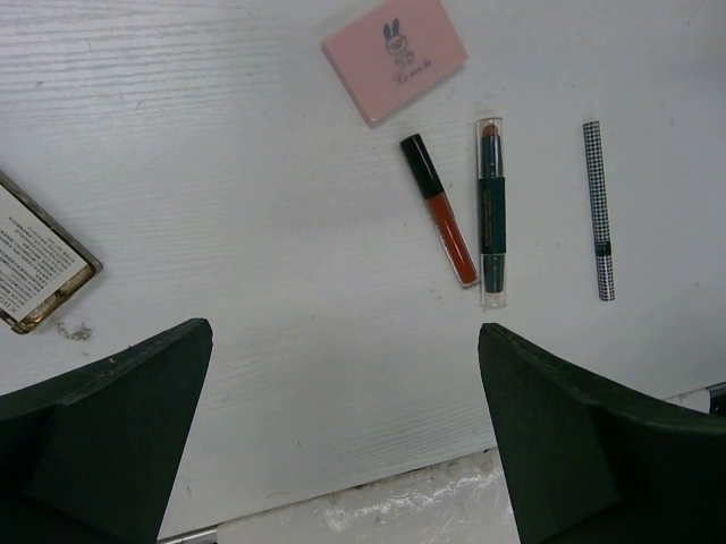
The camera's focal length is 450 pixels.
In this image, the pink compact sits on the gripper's right.
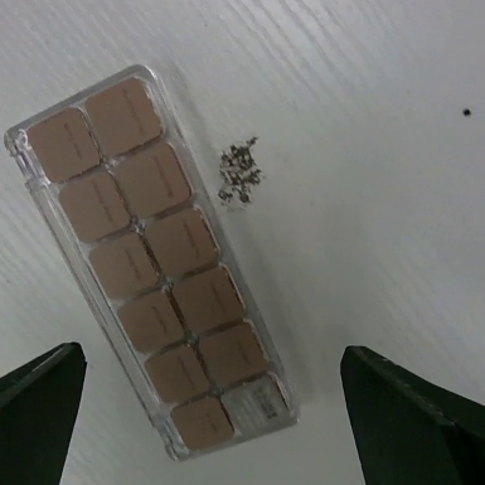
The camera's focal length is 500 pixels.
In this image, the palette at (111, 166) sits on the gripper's left.
